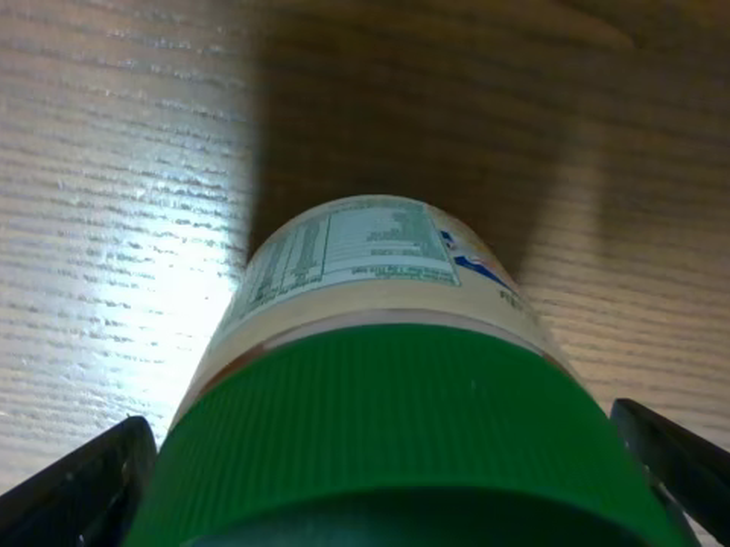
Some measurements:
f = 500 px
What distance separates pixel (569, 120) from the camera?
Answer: Around 0.109 metres.
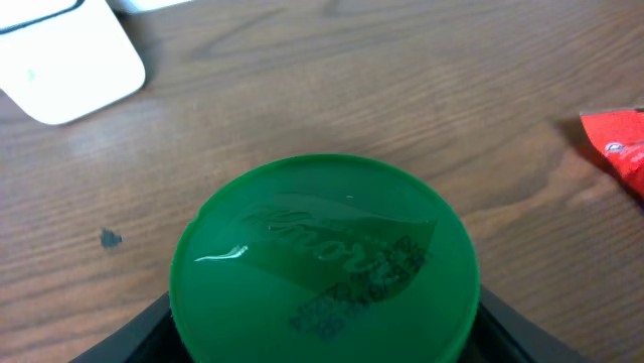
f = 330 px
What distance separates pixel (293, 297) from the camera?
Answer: Around 0.065 metres.
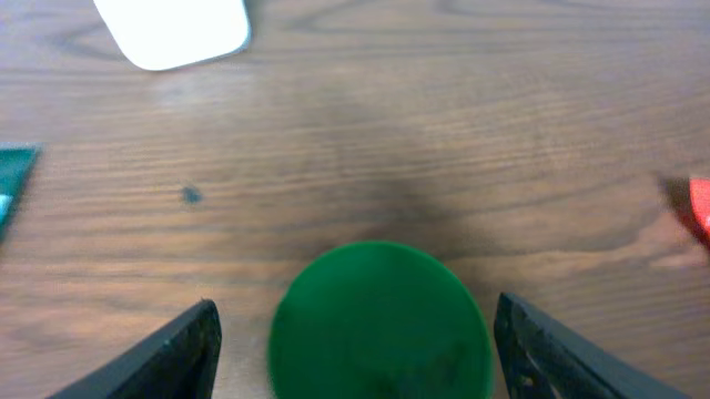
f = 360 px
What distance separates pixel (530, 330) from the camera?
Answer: Around 0.076 metres.
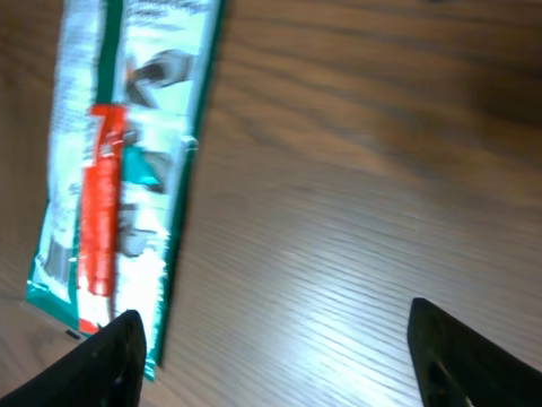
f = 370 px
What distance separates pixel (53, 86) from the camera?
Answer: Around 0.278 metres.
